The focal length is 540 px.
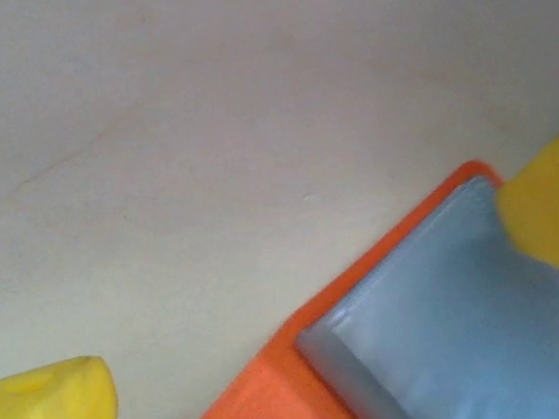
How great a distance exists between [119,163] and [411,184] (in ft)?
0.251

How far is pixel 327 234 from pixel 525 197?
0.169 ft

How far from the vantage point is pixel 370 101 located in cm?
14.7

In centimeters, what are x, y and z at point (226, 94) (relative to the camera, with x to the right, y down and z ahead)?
(-1.4, -3.0, 14.2)

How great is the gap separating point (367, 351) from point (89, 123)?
0.089 metres

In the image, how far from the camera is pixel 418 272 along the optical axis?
13.7cm

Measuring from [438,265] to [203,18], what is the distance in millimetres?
91

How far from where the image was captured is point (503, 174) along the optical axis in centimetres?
15.0

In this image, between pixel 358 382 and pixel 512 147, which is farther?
pixel 512 147

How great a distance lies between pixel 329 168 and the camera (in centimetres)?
14.3

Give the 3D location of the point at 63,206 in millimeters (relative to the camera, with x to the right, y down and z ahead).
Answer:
(-51, -1, 133)

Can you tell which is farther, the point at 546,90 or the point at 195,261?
the point at 546,90

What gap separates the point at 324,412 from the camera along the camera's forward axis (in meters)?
0.132

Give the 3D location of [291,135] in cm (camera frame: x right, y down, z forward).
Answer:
(0.3, -2.0, 14.3)

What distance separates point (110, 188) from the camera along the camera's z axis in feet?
0.443

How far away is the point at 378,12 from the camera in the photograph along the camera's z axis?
0.151 metres

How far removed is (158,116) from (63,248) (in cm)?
3.9

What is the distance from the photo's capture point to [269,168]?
141 mm

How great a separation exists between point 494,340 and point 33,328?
0.368ft

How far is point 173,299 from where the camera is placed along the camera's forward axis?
13.3 centimetres
